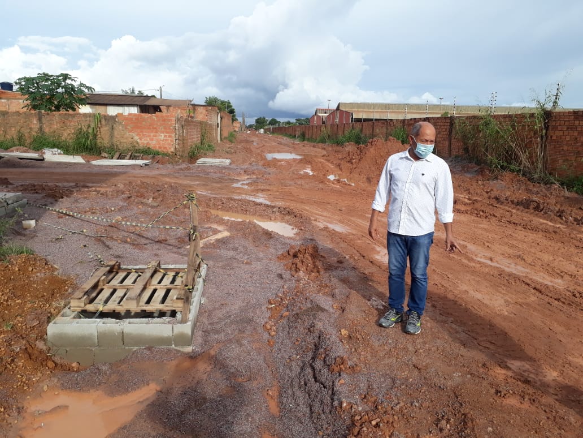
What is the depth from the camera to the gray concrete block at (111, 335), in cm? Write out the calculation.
Edge pixels: (110, 318), (110, 347)
True span across the line of sight: about 24.6 cm
Span in pixels = 347 - 318 = 29 px
Focal length: about 400 px
Distance = focal length * true span / span in pixels = 400 * 24.6 / 29 = 339.3 cm
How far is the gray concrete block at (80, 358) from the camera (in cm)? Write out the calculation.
Edge pixels: (62, 356), (94, 356)
True span across the line of sight: about 27.6 cm
Span in pixels = 94 - 62 = 32 px
Distance = focal length * true span / span in pixels = 400 * 27.6 / 32 = 345.0 cm
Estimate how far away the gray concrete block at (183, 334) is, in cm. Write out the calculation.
Edge pixels: (183, 323), (183, 347)
True span across the line of sight: about 20.9 cm
Span in pixels = 347 - 323 = 24 px
Distance = focal length * true span / span in pixels = 400 * 20.9 / 24 = 348.3 cm
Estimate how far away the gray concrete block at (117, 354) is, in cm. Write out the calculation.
Edge pixels: (94, 351), (136, 350)
True span across the line of sight: about 36.3 cm
Span in pixels = sqrt((136 - 94)^2 + (351 - 350)^2) = 42 px
Distance = focal length * true span / span in pixels = 400 * 36.3 / 42 = 345.7 cm
